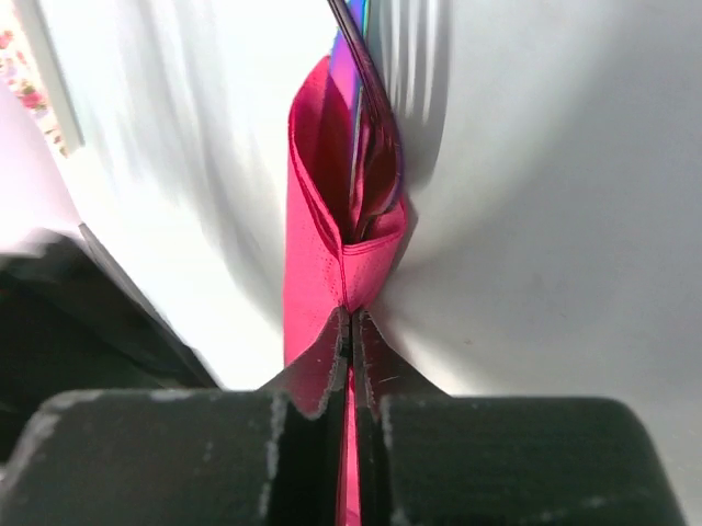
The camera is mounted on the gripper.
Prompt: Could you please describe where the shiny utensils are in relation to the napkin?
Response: The shiny utensils are tucked into the napkin.

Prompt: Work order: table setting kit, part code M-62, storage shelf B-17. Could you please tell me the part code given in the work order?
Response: The part code is M-62.

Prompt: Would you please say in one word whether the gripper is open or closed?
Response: Closed

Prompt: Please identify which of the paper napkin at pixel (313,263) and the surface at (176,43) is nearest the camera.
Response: The paper napkin at pixel (313,263)

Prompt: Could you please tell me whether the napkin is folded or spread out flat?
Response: The napkin is folded.

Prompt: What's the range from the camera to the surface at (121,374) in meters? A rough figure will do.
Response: 0.20 metres

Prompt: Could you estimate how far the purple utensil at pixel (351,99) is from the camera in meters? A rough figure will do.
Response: 0.11 metres

